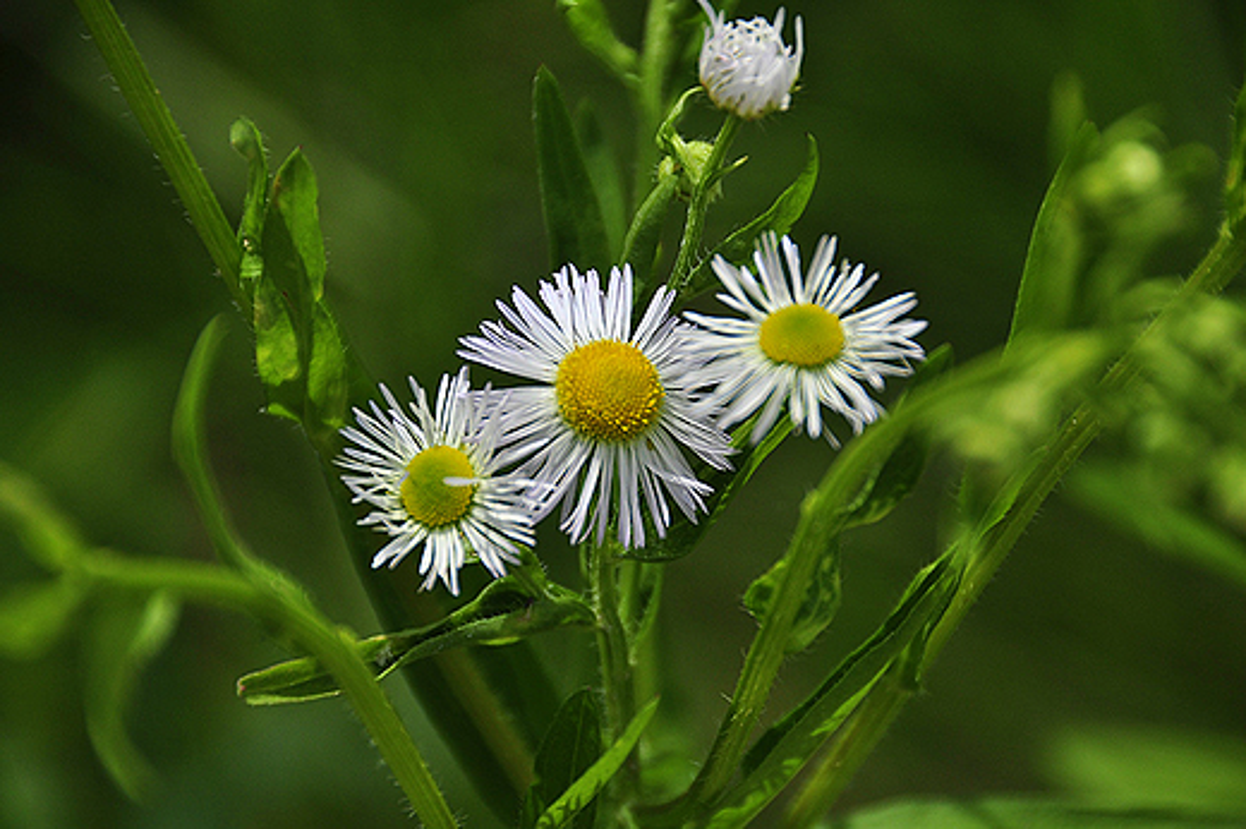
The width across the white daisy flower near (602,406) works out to 1.8 centimeters.
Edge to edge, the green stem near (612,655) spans 0.2 centimeters.
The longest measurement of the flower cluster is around 3.8 centimeters.
